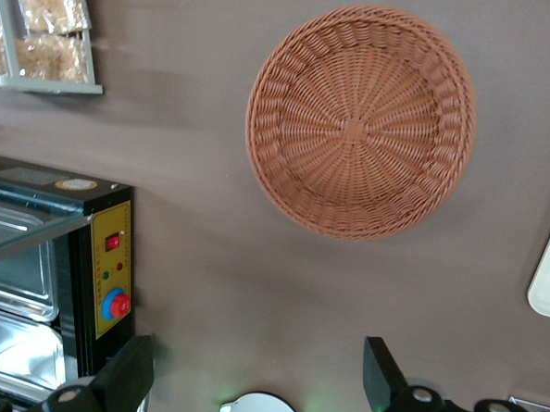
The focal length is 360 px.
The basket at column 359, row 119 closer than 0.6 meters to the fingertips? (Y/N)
Y
